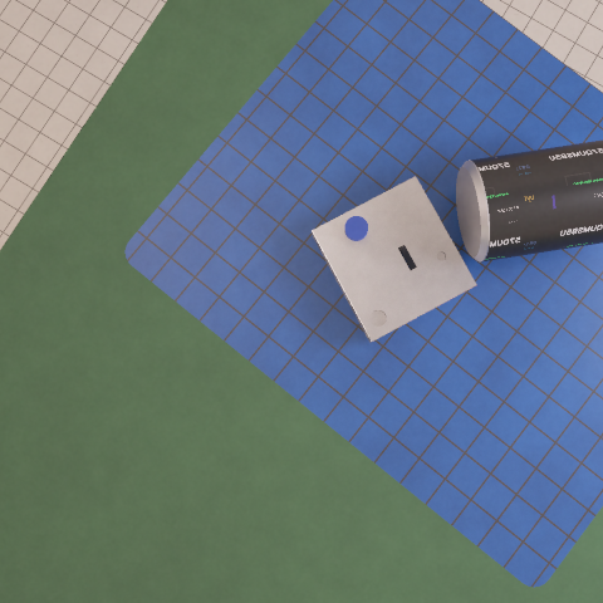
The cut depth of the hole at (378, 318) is 4 mm.
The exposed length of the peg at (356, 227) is 7 mm.
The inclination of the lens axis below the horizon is 84 degrees.
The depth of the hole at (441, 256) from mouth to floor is 3 mm.
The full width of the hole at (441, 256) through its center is 7 mm.
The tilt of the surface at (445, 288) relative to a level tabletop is 0 degrees.
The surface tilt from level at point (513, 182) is 12 degrees.
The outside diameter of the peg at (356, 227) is 18 mm.
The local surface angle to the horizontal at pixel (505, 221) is 28 degrees.
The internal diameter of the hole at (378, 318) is 12 mm.
